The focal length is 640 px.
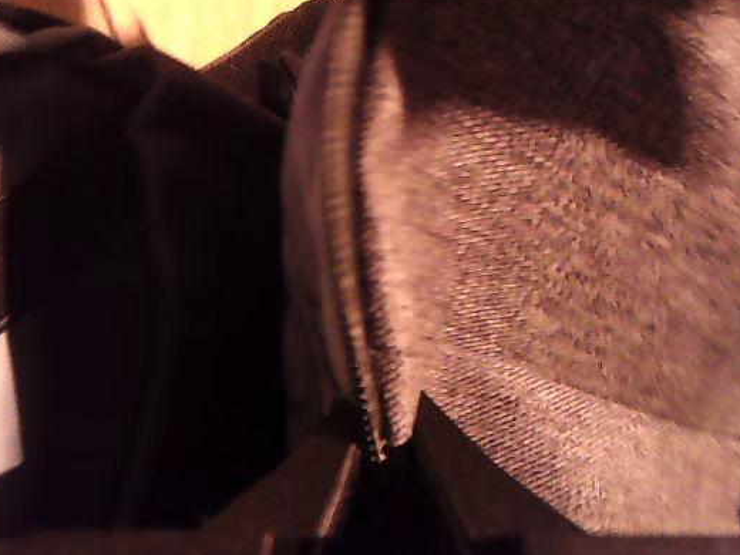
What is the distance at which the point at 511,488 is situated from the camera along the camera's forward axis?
0.291ft

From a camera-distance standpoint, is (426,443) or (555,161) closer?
(426,443)

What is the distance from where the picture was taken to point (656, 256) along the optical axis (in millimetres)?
179

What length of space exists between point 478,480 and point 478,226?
0.227 feet

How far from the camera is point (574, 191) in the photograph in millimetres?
161

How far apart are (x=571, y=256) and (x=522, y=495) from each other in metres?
0.09

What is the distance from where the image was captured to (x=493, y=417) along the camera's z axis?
0.14 meters

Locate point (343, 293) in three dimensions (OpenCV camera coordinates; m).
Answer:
(-0.004, 0.003, 0.099)

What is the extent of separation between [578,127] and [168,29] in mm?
256

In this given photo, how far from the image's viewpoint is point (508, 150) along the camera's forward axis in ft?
0.49

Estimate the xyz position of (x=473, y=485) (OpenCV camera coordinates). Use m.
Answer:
(0.014, 0.029, 0.089)

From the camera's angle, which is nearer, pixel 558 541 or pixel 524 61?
pixel 558 541

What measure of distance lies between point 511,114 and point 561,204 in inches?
1.04

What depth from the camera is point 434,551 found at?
95 mm

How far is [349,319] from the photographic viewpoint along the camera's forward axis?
0.10 meters

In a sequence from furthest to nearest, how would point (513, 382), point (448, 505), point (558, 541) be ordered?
point (513, 382) > point (448, 505) > point (558, 541)

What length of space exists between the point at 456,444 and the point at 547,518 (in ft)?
0.07

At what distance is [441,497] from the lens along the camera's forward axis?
88 mm

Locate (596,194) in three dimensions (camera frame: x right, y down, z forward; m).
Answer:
(0.058, -0.021, 0.165)

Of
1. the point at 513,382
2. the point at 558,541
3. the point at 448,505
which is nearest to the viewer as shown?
the point at 558,541

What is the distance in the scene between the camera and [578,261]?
16.4 centimetres

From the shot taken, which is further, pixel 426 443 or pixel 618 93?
pixel 618 93
